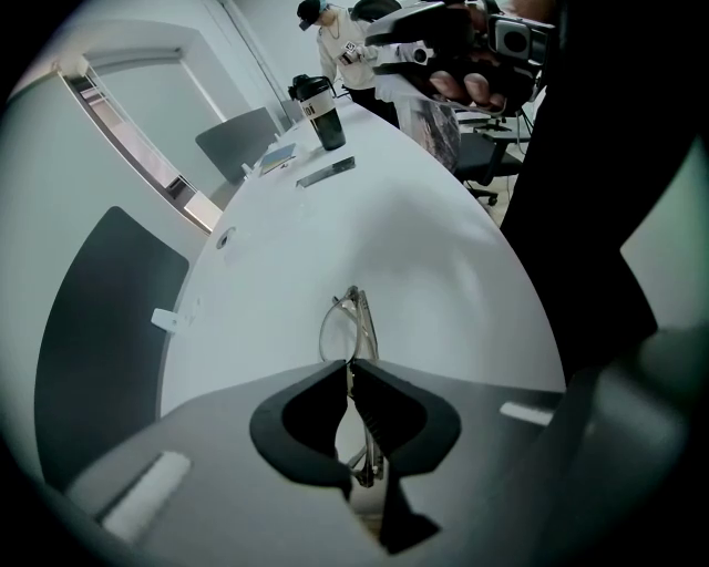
* **point column 298, row 356 distance from viewpoint:** 161 mm
* **point column 410, row 184 range from camera:** 235 mm
* **point column 366, row 288 z-depth:** 175 mm
